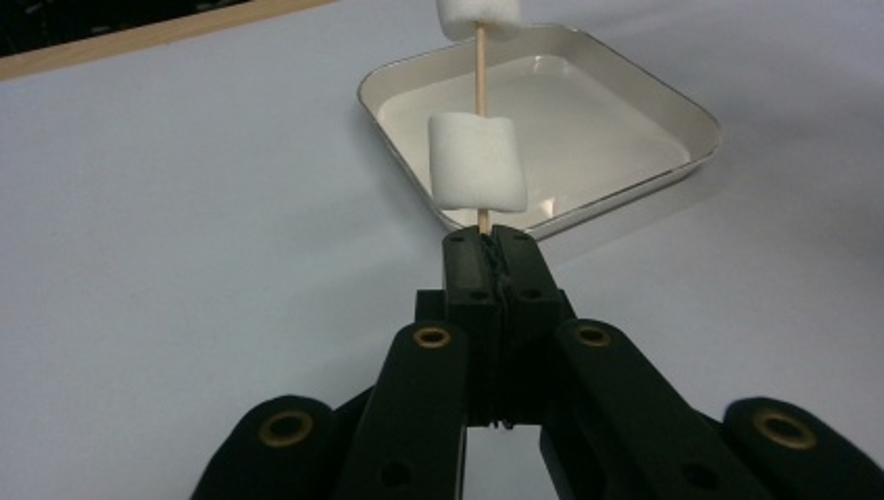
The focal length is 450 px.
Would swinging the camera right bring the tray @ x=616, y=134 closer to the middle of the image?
yes
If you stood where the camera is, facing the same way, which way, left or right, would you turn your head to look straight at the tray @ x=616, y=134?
right
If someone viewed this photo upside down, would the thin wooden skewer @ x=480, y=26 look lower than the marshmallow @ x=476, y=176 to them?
yes
